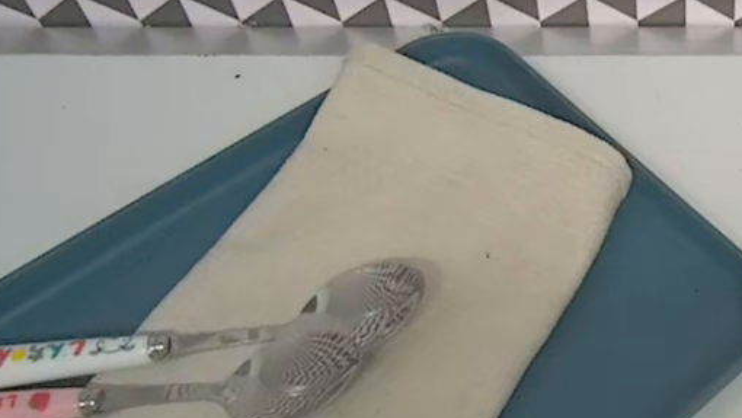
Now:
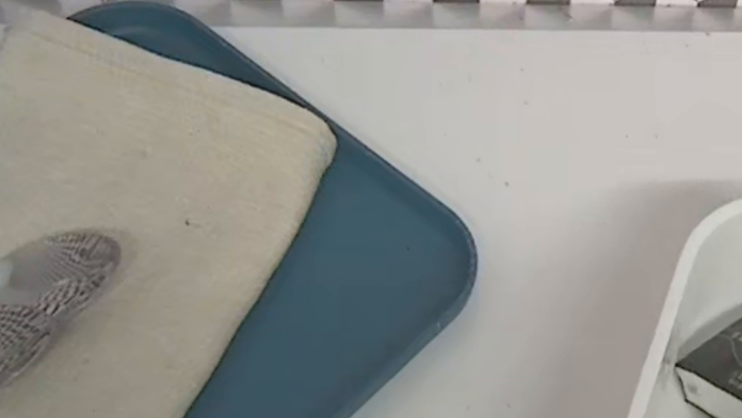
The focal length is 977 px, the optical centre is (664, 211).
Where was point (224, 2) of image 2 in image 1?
[537, 31]
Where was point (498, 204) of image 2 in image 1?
out of view
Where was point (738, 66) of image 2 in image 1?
out of view
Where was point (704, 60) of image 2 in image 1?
out of view
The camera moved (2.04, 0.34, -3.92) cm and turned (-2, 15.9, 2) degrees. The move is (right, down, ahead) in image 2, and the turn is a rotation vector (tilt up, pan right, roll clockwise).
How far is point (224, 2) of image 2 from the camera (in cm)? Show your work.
Match in image 1: (537, 31)
Lens distortion: small, but non-square pixels can throw off triangulation
Estimated depth ≈ 48.9 cm
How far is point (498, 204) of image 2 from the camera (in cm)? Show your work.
Match in image 1: out of view, so can't triangulate
Estimated depth ≈ 45.7 cm
